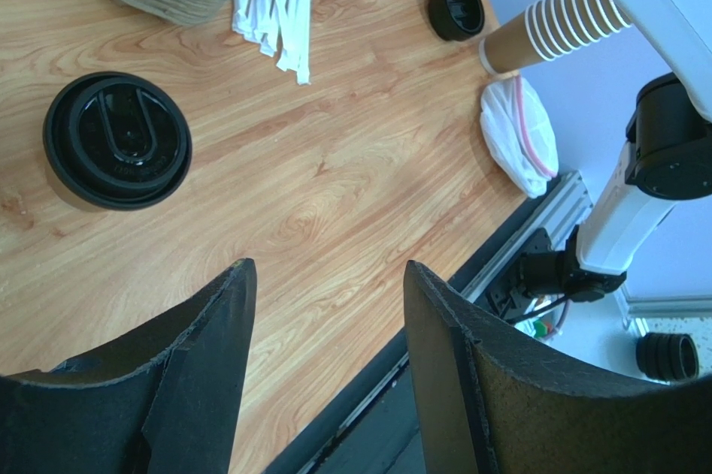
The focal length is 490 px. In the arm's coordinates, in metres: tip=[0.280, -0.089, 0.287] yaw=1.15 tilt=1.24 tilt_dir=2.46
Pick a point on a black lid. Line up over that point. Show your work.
Black lid: at (116, 126)
Spot straight below the gripper: (105, 316)
Gap right in the picture ≈ -0.032 m (as if seen from straight overhead; perspective puts the point's pixel right of the landing spot)
Gap up in the picture ≈ 0.106 m
Picture right, in the arm's axes = (cos(yaw), sin(yaw)) = (cos(1.15), sin(1.15)) = (0.408, 0.913)
Picture up, in the arm's axes = (-sin(yaw), cos(yaw)) = (-0.913, 0.408)
Move = gap right × picture right + gap up × picture up = -0.032 × (0.408, 0.913) + 0.106 × (-0.913, 0.408) = (-0.110, 0.014) m
Target = tip + move = (0.280, -0.089) + (-0.110, 0.014) = (0.170, -0.075) m
Distance to move = √((-0.110)² + 0.014²) = 0.111 m
Lined up before moving (within 0.02 m)? 0.111 ≥ 0.02, so no
